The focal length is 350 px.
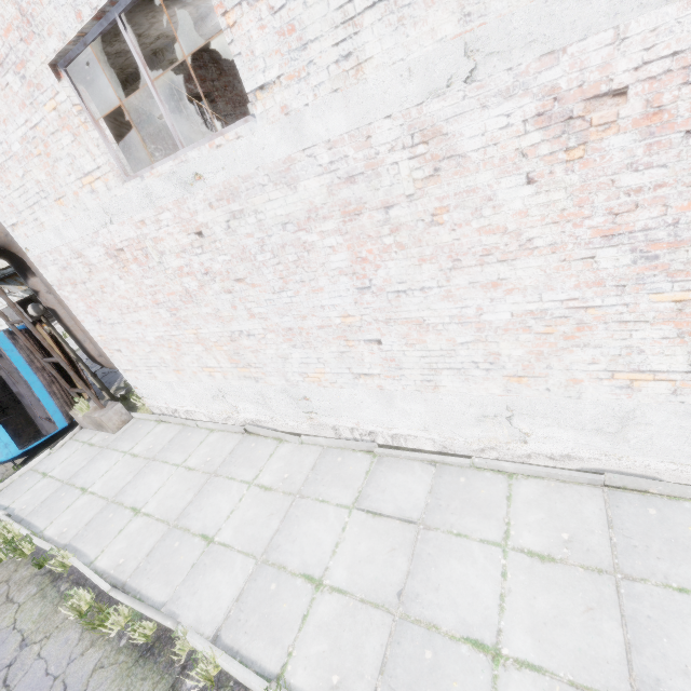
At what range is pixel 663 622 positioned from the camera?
3039 millimetres

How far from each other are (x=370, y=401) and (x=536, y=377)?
2.29m

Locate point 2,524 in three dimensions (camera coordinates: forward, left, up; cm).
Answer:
(648, 643, -335)

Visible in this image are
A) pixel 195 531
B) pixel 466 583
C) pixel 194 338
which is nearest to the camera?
pixel 466 583

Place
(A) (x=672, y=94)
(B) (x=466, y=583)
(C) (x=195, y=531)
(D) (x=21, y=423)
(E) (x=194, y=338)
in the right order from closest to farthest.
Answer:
1. (A) (x=672, y=94)
2. (B) (x=466, y=583)
3. (C) (x=195, y=531)
4. (E) (x=194, y=338)
5. (D) (x=21, y=423)

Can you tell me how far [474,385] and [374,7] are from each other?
3765 mm

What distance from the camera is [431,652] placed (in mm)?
3361

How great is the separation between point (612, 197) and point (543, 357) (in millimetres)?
1641

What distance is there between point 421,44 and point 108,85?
5.79 metres

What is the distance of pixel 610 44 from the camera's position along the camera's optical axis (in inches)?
88.7

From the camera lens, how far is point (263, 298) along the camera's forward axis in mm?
4934

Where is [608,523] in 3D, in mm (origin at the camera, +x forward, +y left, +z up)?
(3799, -2891, -1953)

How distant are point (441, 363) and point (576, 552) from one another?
2426 mm

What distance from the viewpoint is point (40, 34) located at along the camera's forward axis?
3945 mm

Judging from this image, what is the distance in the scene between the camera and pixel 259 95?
3346 mm

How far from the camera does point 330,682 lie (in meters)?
3.41

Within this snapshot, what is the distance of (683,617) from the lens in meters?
3.03

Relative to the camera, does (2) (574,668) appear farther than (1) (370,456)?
No

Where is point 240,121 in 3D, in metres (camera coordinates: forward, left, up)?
(3.70, 1.13, 2.40)

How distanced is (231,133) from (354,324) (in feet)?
8.32

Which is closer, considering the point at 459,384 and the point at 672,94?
the point at 672,94

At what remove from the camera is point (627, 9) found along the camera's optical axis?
7.03 ft
